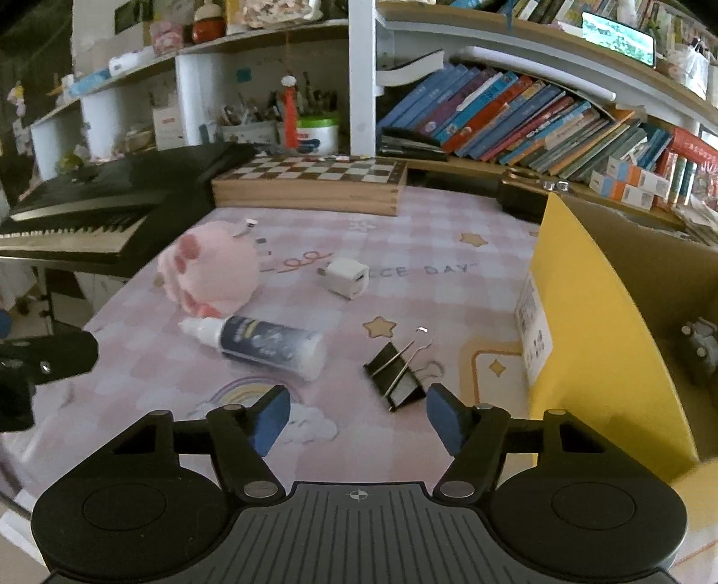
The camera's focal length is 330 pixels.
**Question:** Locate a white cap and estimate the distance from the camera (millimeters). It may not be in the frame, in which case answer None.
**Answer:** (203, 329), 232 mm

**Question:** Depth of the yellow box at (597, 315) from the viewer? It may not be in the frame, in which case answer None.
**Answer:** about 131 mm

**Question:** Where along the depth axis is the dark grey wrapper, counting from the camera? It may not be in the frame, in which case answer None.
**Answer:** None

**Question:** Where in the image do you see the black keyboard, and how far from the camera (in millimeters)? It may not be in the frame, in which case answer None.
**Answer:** (90, 211), 487 mm

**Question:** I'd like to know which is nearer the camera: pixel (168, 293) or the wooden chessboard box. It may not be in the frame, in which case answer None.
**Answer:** pixel (168, 293)

